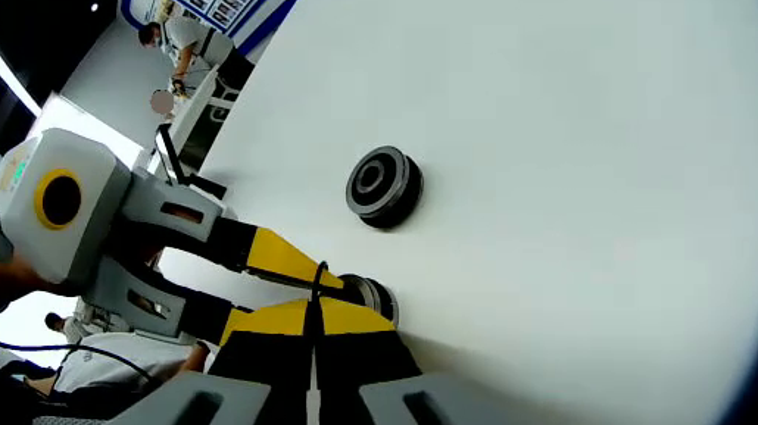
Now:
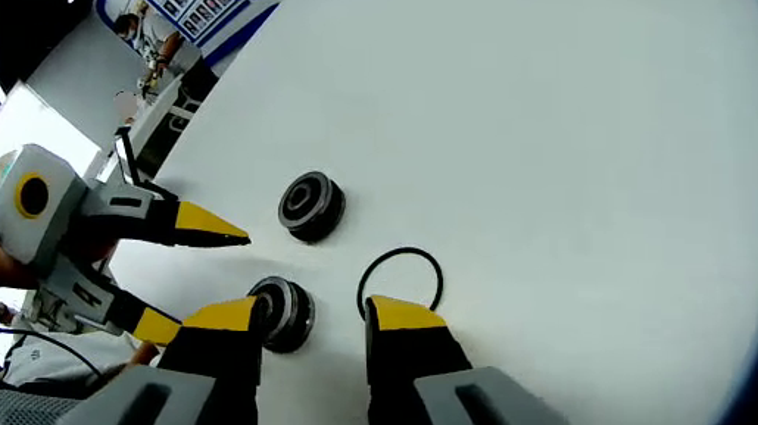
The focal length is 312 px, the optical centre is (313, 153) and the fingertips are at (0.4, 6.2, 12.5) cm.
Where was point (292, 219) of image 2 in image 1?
[364, 204]
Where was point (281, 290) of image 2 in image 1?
[359, 289]
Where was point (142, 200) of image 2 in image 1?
[203, 214]
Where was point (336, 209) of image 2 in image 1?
[415, 189]
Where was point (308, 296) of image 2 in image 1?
[389, 293]
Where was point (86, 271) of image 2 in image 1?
[141, 273]
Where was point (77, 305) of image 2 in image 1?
[135, 317]
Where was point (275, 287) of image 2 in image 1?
[351, 286]
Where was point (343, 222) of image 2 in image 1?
[424, 203]
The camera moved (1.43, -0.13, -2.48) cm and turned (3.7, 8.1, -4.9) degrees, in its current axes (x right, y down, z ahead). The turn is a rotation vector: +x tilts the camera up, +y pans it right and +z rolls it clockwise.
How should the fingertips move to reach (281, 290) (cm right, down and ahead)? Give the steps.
Match in image 1: (359, 289)
Lens distortion: small
Without the rotation = (359, 289) rotated by (-3.7, -8.1, 4.9) degrees = (302, 314)
Parallax in y = 314 - 290 = 24 px
Pixels from centre = 314 - 153 = 161 px
Depth = (focal length · move down - pixels from centre · move ahead) / parallax = (312 · (-0.13) - 161 · (-2.48)) / 24 = (-40.56 - (-399.28)) / 24 = 358.72 / 24 = 14.9 cm
Right of the camera ≈ -1.6 cm
Down from the camera ≈ 7.1 cm
Offset = (right, down, depth) - fingertips = (-1.6, 7.1, 14.9) - (0.4, 6.2, 12.5) = (-2.0, 0.9, 2.4) cm
Is that point where the fingertips would close? no
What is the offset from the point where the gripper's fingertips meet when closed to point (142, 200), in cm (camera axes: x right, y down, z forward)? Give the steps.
Match in image 1: (203, 214)
Lens distortion: too large to triangulate
Estimated depth ≈ 18.6 cm
Right of the camera ≈ -11.5 cm
Down from the camera ≈ 3.2 cm
Offset = (right, down, depth) - fingertips = (-11.5, 3.2, 18.6) - (0.4, 6.2, 12.5) = (-11.9, -3.0, 6.1) cm
Is that point where the fingertips would close? no
